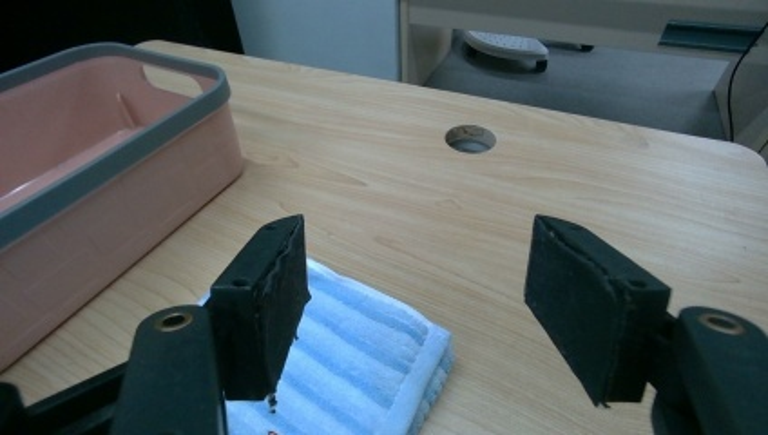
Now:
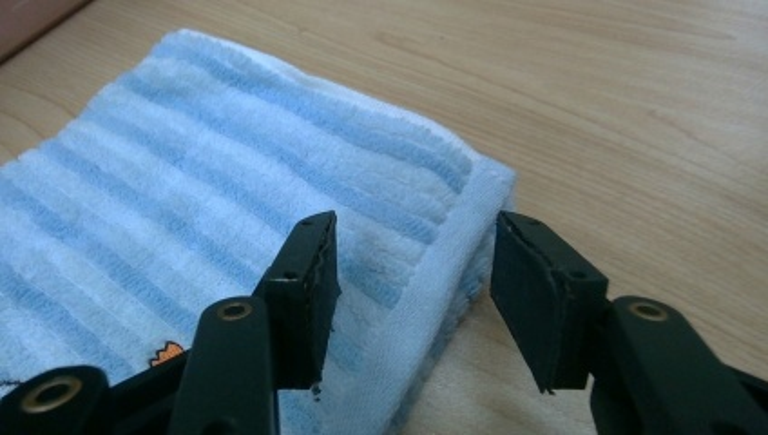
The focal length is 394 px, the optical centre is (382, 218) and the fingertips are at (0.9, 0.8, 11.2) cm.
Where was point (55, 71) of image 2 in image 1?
[177, 260]
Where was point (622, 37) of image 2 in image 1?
[519, 238]
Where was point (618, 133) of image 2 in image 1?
[516, 301]
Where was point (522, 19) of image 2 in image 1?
[462, 226]
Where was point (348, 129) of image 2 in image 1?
[363, 307]
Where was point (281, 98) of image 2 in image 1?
[324, 287]
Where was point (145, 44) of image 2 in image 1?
[233, 242]
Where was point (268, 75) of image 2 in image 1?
[317, 274]
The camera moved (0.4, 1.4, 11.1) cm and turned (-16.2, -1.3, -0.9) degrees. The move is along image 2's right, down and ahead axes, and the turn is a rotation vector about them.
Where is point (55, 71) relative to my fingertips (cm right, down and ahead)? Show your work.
In image 1: (177, 260)
Lens distortion: small
With the camera's turn undone = (177, 260) rotated by (16.2, 1.3, 0.9) degrees = (186, 145)
Shift in x = 186 - 55 = 131 px
Pixels from centre = 186 - 382 = -196 px
Depth = (focal length * move right - pixels from centre * move ahead) / shift = (394 * 0.4 - (-196) * 11.1) / 131 = (157.6 - (-2175.6)) / 131 = 2333.2 / 131 = 17.8 cm
Right of the camera = (x - centre x) * depth / focal length = (55 - 382) * 17.8 / 394 = -14.8 cm
Down from the camera = (y - centre y) * depth / focal length = (71 - 218) * 17.8 / 394 = -6.6 cm
Offset = (right, down, depth) - fingertips = (-14.8, -6.6, 17.8) - (0.9, 0.8, 11.2) = (-15.7, -7.4, 6.6) cm
Would the fingertips close on that exact spot? no
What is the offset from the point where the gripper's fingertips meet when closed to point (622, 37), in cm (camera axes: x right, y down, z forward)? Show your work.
In image 1: (519, 238)
Lens distortion: small
With the camera's turn undone = (519, 238) rotated by (16.2, 1.3, 0.9) degrees = (533, 127)
Shift in y = 127 - 37 = 90 px
Pixels from centre = 127 - 218 = -91 px
Depth = (focal length * move down - pixels from centre * move ahead) / shift = (394 * 1.4 - (-91) * 11.1) / 90 = (551.6 - (-1010.1)) / 90 = 1561.7 / 90 = 17.4 cm
Right of the camera = (x - centre x) * depth / focal length = (622 - 382) * 17.4 / 394 = 10.6 cm
Down from the camera = (y - centre y) * depth / focal length = (37 - 218) * 17.4 / 394 = -8.0 cm
Offset = (right, down, depth) - fingertips = (10.6, -8.0, 17.4) - (0.9, 0.8, 11.2) = (9.7, -8.8, 6.2) cm
Would the fingertips close on that exact spot? no
